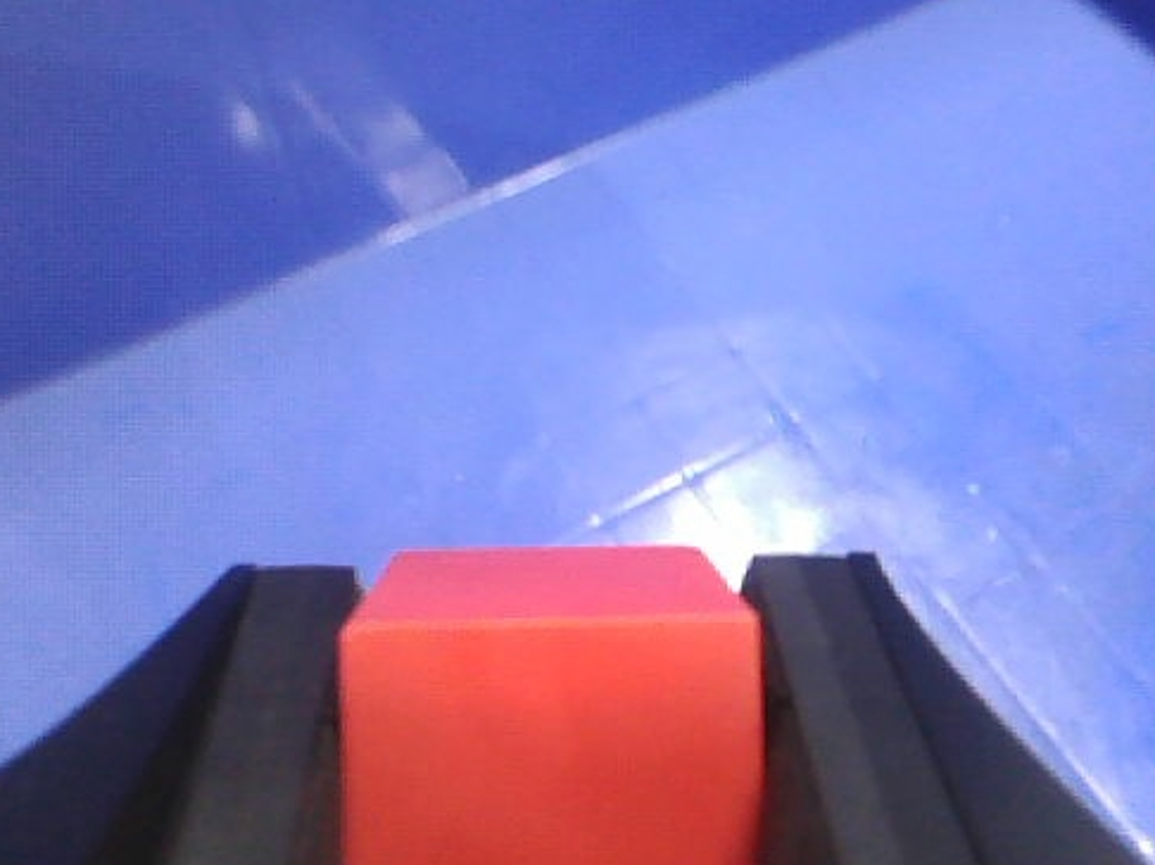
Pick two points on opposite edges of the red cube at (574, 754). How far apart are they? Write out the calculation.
Actual size ≈ 3.3 cm
Edges: (343, 754), (764, 754)
Size in the image = 764 − 343 = 421 px
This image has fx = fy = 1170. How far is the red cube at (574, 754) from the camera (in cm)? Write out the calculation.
Depth = focal length × actual size / size in the image = 1170 × 3.3 / 421 = 9.2 cm
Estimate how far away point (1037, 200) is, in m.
0.354
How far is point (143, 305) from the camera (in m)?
0.324
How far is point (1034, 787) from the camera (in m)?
0.079
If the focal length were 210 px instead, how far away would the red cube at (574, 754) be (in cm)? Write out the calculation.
Depth = focal length × actual size / size in the image = 210 × 3.3 / 421 = 1.6 cm
